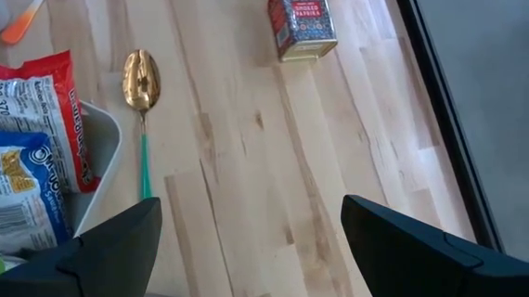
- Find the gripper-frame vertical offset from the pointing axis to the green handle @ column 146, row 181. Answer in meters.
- Down: 0.081 meters
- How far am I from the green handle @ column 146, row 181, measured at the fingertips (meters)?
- Approx. 0.243 meters
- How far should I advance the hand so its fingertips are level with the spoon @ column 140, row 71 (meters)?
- Approx. 0.238 meters
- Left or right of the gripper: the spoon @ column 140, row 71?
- Left
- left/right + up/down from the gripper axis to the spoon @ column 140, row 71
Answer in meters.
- Left: 0.107 meters / up: 0.031 meters
